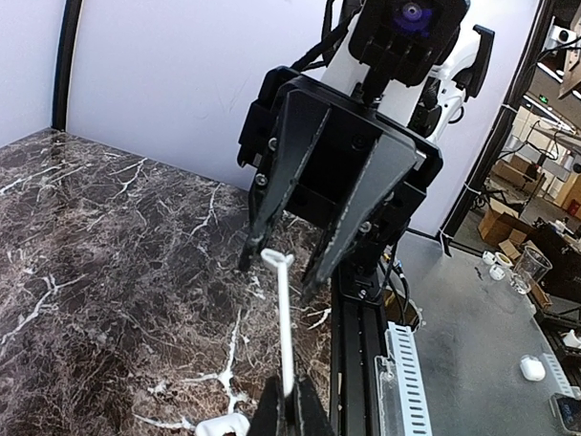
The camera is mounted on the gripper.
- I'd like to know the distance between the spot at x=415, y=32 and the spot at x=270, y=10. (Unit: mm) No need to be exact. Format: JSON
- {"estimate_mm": 578}
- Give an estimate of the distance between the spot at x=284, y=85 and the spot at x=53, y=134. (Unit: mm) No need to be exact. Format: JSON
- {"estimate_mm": 732}
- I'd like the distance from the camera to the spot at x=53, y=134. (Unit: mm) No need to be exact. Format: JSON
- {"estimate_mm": 608}
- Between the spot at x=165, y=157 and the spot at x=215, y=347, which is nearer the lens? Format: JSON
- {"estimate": "spot at x=215, y=347"}
